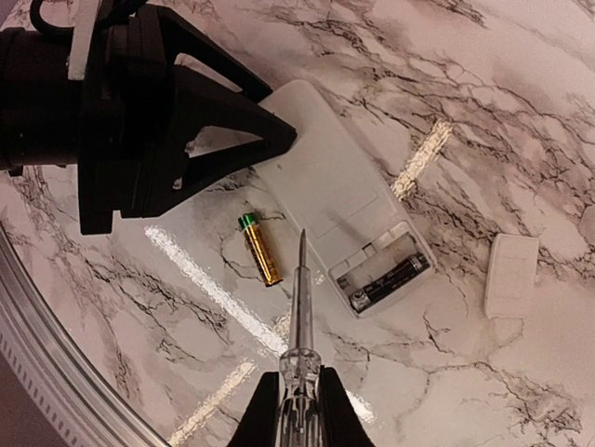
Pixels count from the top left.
<question>How far away does the surface at (x=418, y=12) sit from the point where this was shot, in inches?</question>
<answer>6.7 inches</answer>
<question>How much distance separates the camera from the surface at (x=205, y=280), in inches?</question>
<answer>7.6 inches</answer>
<question>How far is the surface at (x=418, y=12) away from the surface at (x=166, y=68), in inches?</question>
<answer>6.8 inches</answer>
<question>Taking 6 inches as the threshold, is the surface at (x=251, y=181) beyond it from the camera?</question>
<answer>Yes</answer>
<question>Tell me how far it is between the surface at (x=430, y=307) and the surface at (x=205, y=280). (in inches)</question>
<answer>5.3 inches</answer>
<question>Which is closer to the camera if you compare the surface at (x=166, y=68) and the surface at (x=237, y=364)?</question>
<answer>The surface at (x=166, y=68)</answer>
<question>What is the depth value of the surface at (x=430, y=307), in inches?</question>
<answer>6.6 inches</answer>
